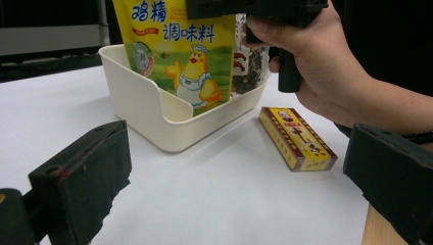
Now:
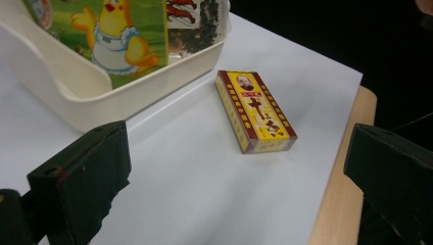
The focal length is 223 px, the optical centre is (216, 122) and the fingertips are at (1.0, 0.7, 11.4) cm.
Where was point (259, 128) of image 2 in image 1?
[304, 149]
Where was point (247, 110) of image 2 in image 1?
[291, 136]
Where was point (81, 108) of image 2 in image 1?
[173, 129]
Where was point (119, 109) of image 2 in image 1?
[194, 133]
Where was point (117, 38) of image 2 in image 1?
[196, 81]
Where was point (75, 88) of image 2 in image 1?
[168, 115]
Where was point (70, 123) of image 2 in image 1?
[157, 144]
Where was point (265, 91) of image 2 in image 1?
[303, 122]
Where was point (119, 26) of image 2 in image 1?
[199, 72]
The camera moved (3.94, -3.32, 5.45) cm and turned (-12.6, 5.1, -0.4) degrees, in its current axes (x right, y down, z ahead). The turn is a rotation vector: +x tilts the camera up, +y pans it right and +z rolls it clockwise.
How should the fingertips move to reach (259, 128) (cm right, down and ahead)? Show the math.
Match in image 1: (304, 149)
Lens distortion: small
With the camera's turn undone = (304, 149) rotated by (12.6, -5.1, 0.4) degrees = (282, 100)
Disparity in y = 100 - 128 = -28 px
Pixels from centre = 100 - 122 = -22 px
Depth = (focal length · move down - pixels from centre · move ahead) / disparity = (223 · (-3.32) - (-22) · 5.45) / (-28) = (-740.36 - (-119.9)) / (-28) = -620.46 / (-28) = 22.2 cm
Right of the camera = (x - centre x) · depth / focal length = (259 - 216) · 22.2 / 223 = 4.3 cm
Down from the camera = (y - centre y) · depth / focal length = (128 - 122) · 22.2 / 223 = 0.6 cm
Offset = (right, down, depth) - fingertips = (4.3, 0.6, 22.2) - (1.0, 0.7, 11.4) = (3.3, -0.1, 10.8) cm
Would the fingertips close on that exact spot? no
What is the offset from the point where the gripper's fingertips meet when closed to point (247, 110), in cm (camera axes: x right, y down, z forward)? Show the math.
Match in image 1: (291, 136)
Lens distortion: small
With the camera's turn undone = (291, 136) rotated by (12.6, -5.1, 0.4) degrees = (270, 87)
Disparity in x = 270 - 247 = 23 px
Pixels from centre = 270 - 216 = 54 px
Depth = (focal length · move right - pixels from centre · move ahead) / disparity = (223 · 3.94 - 54 · 5.45) / 23 = (878.62 - 294.3) / 23 = 584.32 / 23 = 25.4 cm
Right of the camera ≈ 3.6 cm
Down from the camera ≈ -1.5 cm
Offset = (right, down, depth) - fingertips = (3.6, -1.5, 25.4) - (1.0, 0.7, 11.4) = (2.6, -2.2, 14.0) cm
Would the fingertips close on that exact spot? no
